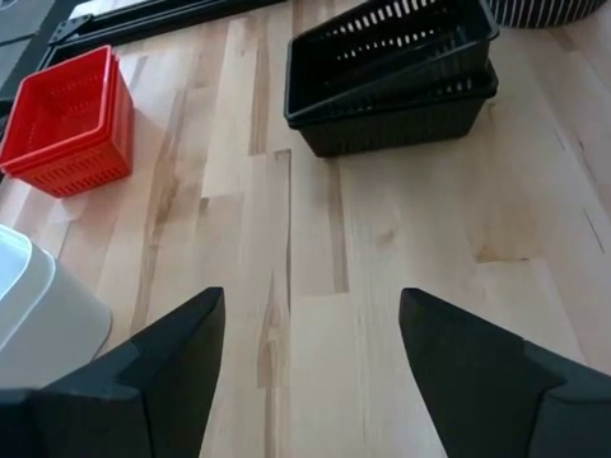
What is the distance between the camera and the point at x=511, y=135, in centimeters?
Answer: The camera is 34.6 cm from the point at x=511, y=135.
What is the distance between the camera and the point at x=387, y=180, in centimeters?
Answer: The camera is 34.6 cm from the point at x=387, y=180.
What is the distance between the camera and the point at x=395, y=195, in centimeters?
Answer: The camera is 33.6 cm from the point at x=395, y=195.
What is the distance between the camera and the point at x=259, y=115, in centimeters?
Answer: The camera is 42.9 cm from the point at x=259, y=115.
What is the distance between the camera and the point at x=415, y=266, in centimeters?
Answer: The camera is 29.8 cm from the point at x=415, y=266.
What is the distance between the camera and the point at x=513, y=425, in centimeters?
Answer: The camera is 6.5 cm from the point at x=513, y=425.
